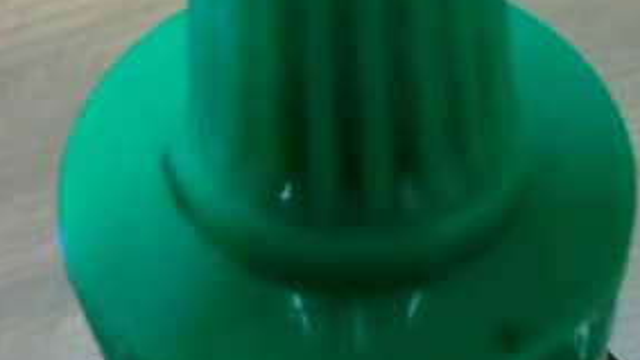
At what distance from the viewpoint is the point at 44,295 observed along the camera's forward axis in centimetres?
28.4

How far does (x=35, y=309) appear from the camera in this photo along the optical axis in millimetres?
283

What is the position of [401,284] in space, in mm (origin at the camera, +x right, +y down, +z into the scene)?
(7, 8, 60)

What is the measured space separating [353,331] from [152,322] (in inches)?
0.63

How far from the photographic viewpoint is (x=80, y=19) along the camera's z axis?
1.021 feet

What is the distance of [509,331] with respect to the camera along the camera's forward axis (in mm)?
57

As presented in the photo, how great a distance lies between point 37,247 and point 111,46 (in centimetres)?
8.4

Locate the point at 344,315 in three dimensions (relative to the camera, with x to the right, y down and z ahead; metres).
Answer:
(0.002, 0.011, 0.059)

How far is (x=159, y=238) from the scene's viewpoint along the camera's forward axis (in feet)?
0.21

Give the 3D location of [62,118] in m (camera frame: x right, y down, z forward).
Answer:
(-0.102, -0.025, 0.301)

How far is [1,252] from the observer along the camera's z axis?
0.953ft

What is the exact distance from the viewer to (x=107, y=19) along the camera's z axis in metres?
0.31

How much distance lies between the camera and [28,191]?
29.5cm

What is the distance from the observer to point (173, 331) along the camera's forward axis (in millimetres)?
60
